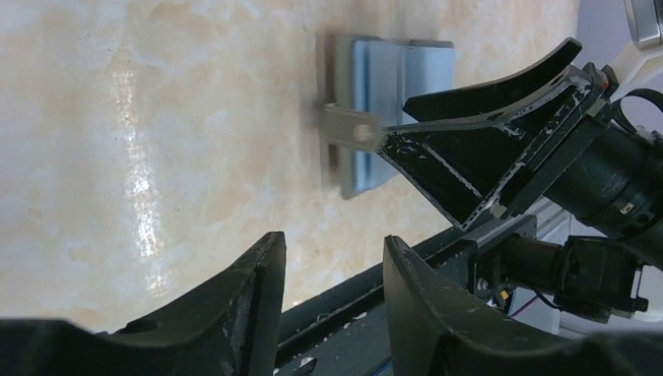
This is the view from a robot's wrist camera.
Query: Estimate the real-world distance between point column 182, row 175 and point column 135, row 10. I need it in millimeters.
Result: Roughly 77 mm.
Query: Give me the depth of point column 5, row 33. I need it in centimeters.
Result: Roughly 15.8 cm from the viewpoint.
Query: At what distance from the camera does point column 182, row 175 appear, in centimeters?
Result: Maybe 21.9 cm.
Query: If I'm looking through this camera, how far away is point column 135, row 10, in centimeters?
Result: Its depth is about 19.1 cm.
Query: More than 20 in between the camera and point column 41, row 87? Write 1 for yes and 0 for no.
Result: 0
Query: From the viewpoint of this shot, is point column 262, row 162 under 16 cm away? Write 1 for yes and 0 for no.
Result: 0
